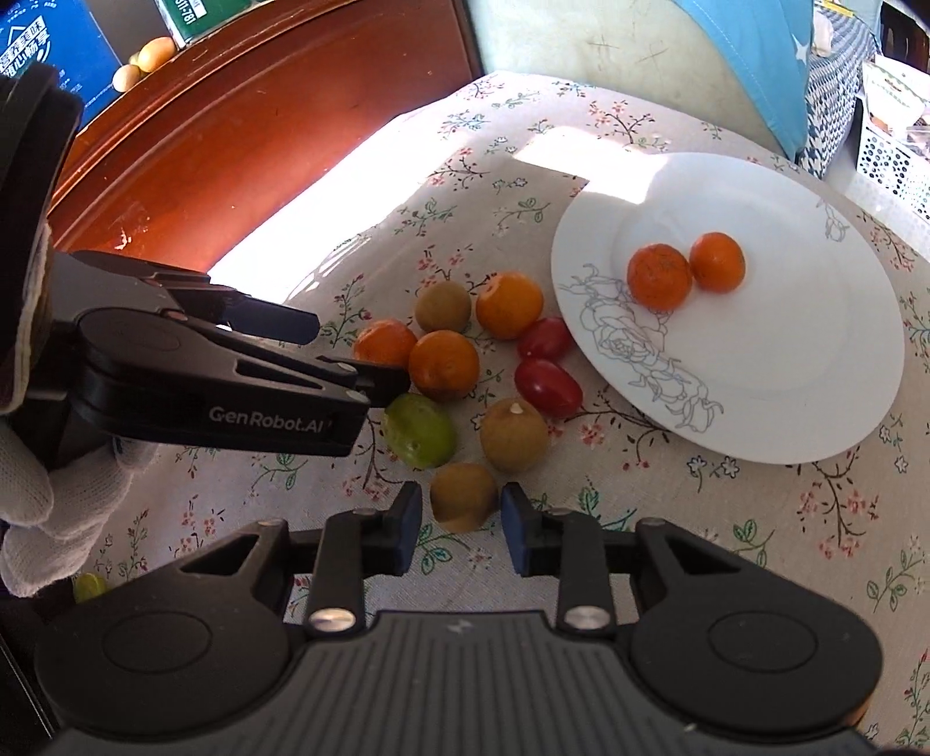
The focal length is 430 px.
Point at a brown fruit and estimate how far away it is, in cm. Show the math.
Location: (515, 431)
Endpoints: (492, 405), (532, 466)
Apparent size = √((532 − 492)² + (466 − 405)²) = 73 px
Actual size ≈ 2.8 cm
Depth = focal length × actual size ÷ apparent size = 430 × 2.8 ÷ 73 = 16.5 cm
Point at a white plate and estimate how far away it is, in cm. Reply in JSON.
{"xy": [786, 368], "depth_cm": 15.9}
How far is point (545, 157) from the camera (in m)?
0.272
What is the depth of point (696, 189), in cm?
21.6
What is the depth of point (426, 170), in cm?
29.9
